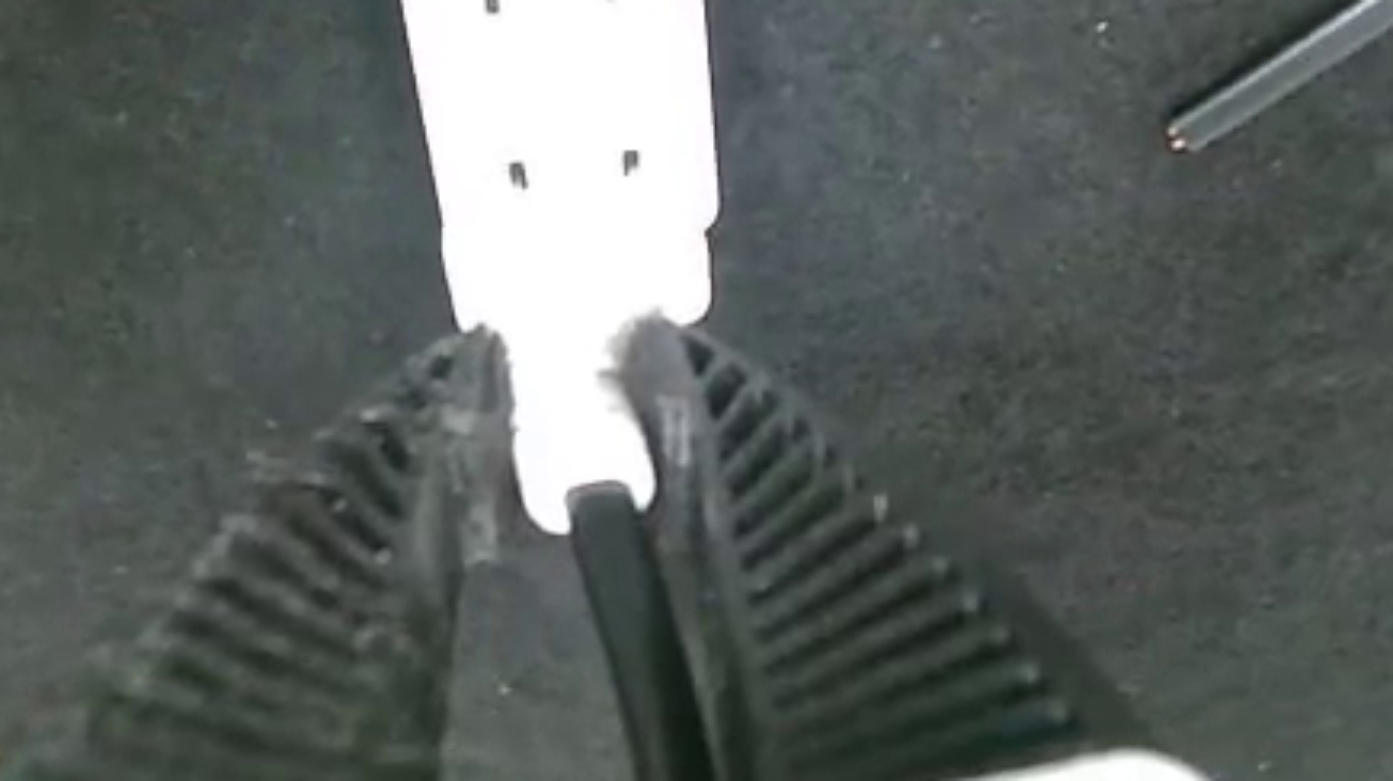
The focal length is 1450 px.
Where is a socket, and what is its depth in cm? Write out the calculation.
Pixel: (552, 11)
Opposite edges: (428, 121), (709, 92)
Apparent span = √((709 - 428)² + (121 - 92)²) = 282 px
True span ≈ 2.8 cm
Depth = focal length · true span / apparent span = 1450 · 2.8 / 282 = 14.4 cm
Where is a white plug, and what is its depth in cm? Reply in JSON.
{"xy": [584, 452], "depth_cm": 13.0}
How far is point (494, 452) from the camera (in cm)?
12.3
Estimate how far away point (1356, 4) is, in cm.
16.1
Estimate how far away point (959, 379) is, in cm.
18.3
